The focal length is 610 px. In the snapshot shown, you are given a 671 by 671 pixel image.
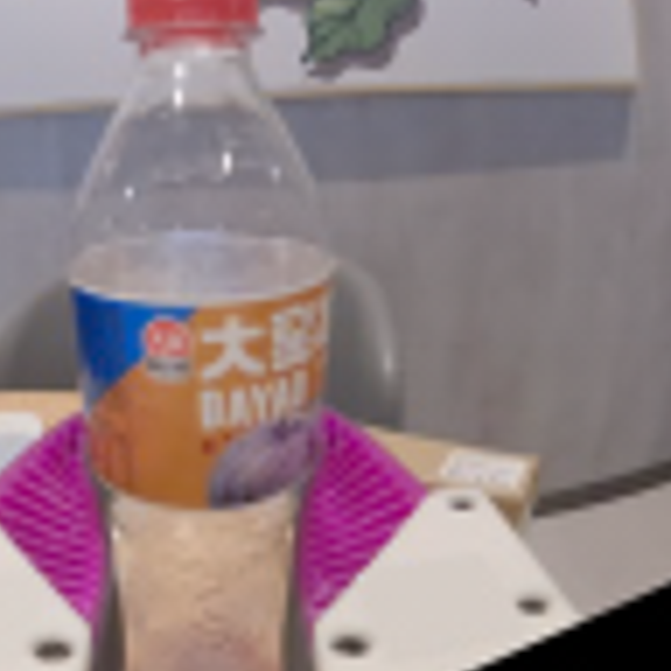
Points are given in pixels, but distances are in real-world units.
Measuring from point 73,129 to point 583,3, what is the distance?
1.085 meters

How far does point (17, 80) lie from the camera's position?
3.297ft

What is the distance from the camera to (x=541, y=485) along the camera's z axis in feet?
5.150

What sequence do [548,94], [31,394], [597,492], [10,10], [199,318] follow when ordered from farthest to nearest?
[597,492]
[548,94]
[10,10]
[31,394]
[199,318]

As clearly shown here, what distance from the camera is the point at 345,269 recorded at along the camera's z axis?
1.019 m

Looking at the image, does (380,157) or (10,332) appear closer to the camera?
(10,332)

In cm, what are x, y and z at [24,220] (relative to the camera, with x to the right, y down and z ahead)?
(-64.5, -22.1, 114.5)

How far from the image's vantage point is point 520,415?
1.459m

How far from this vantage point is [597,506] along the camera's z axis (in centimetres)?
165.3

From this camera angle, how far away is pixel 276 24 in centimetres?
101.5

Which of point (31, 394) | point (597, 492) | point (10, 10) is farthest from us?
point (597, 492)

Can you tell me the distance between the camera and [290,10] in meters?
1.007

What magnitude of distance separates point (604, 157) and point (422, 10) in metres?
0.525

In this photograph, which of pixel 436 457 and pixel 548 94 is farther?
pixel 548 94

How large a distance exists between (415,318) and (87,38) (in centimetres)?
88.6

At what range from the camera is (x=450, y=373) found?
1386mm

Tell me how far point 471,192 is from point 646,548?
1124 millimetres

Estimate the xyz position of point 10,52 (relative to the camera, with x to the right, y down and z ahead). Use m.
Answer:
(-0.631, -0.537, 0.980)

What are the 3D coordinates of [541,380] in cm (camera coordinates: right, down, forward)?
(50.0, 13.2, 142.5)

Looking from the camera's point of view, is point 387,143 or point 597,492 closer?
point 387,143

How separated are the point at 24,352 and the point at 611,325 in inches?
49.73

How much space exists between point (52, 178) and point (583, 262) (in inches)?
46.07

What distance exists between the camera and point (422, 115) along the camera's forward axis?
114.5 centimetres
